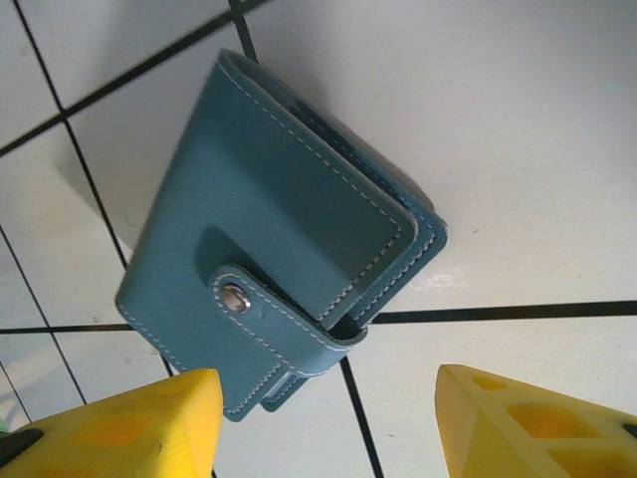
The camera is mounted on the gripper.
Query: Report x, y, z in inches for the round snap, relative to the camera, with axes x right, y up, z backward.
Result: (-1.0, -0.6, -4.6)
